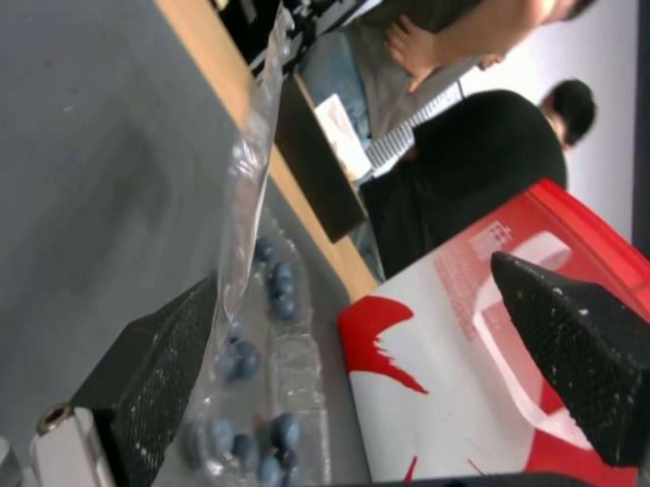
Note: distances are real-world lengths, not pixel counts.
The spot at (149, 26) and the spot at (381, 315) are 33.7 cm apart.
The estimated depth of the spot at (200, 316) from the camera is 10.8 cm.
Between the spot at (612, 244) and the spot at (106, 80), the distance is 41.6 cm.
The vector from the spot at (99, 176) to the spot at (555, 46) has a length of 297.2 cm.
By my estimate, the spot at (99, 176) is 18.6 cm from the camera.
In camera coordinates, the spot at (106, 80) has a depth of 22.4 cm.
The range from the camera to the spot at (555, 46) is 232.2 cm.
